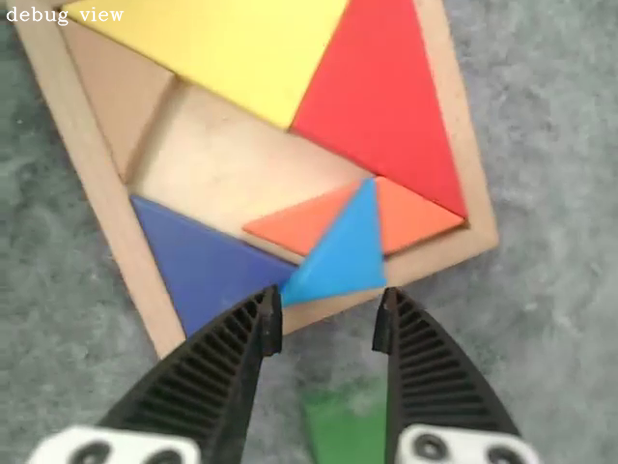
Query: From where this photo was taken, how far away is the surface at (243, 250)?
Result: about 0.137 metres
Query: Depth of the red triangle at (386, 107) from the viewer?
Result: about 0.139 metres
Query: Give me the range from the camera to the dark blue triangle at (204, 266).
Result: about 0.135 metres
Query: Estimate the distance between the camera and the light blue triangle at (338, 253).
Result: about 0.135 metres
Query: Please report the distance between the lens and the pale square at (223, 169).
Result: about 0.138 metres
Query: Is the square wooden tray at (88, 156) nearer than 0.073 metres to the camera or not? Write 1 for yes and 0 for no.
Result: 0
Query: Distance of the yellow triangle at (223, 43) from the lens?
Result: about 0.126 metres
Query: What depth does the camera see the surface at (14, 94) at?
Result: about 0.125 metres
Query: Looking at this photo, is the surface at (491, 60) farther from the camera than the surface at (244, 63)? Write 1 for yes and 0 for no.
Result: 1
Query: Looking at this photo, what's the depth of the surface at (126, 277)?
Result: about 0.131 metres
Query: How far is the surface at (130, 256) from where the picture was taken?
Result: about 0.130 metres
